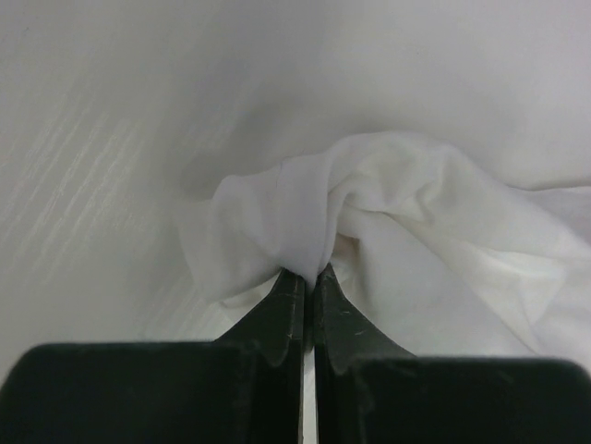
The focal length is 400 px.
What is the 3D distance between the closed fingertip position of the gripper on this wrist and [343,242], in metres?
0.028

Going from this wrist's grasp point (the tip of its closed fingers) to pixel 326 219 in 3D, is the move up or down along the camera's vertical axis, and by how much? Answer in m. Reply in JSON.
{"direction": "up", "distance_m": 0.020}

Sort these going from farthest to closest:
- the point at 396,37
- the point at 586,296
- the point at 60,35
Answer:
the point at 586,296 → the point at 396,37 → the point at 60,35

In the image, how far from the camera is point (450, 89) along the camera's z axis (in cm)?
18.0

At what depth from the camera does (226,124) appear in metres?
0.163

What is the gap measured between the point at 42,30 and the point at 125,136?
0.147 feet

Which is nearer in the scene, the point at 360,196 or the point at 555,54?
the point at 360,196

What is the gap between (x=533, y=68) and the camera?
188 millimetres

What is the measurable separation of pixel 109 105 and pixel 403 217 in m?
0.127

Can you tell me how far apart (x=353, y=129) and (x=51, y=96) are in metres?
0.118

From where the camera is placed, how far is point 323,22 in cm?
16.4

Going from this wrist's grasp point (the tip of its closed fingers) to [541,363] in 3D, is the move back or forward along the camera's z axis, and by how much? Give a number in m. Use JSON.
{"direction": "back", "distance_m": 0.117}

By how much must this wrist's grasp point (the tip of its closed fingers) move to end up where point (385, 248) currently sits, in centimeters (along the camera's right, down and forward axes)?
(3.3, -0.8, 1.6)

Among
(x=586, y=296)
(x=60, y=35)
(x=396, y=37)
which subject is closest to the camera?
(x=60, y=35)

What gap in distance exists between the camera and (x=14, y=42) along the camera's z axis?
0.469 feet

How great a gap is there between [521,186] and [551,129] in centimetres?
3.2

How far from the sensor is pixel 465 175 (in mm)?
169

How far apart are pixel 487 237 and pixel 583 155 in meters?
0.079

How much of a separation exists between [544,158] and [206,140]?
0.166 m

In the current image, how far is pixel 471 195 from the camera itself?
0.561 ft

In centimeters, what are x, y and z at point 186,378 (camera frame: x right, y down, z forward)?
(-0.9, 1.3, 3.3)

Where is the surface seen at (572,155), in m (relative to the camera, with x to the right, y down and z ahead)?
(0.144, -0.034, 0.201)

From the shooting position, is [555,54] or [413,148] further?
[555,54]

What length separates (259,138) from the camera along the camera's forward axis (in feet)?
0.546

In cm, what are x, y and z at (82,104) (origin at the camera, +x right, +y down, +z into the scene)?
(-8.0, -4.4, 15.1)

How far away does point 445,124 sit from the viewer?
183 millimetres
